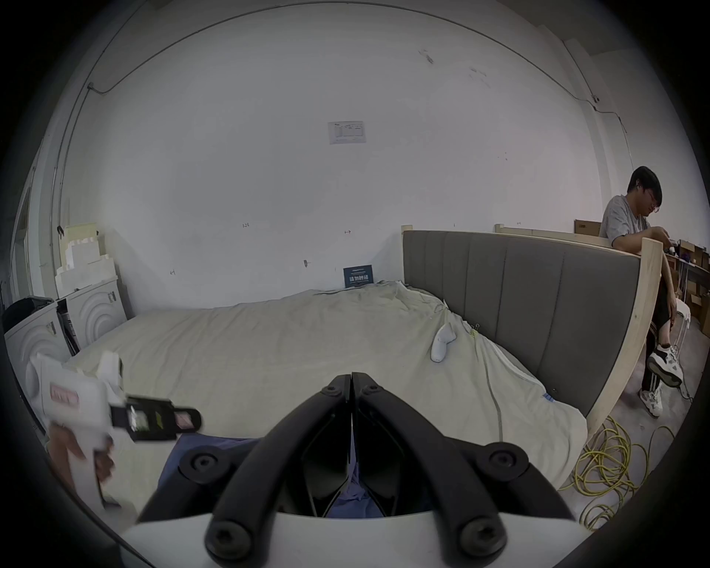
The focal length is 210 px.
greater camera distance (the surface at (512,412), the surface at (402,132))	The surface at (402,132)
the surface at (484,240) → the surface at (322,110) length	122.3 cm
camera depth of the surface at (322,110)	100.1 cm
the surface at (247,255) camera depth	116.6 cm
farther item, the surface at (534,326) vs the surface at (205,335)	The surface at (205,335)
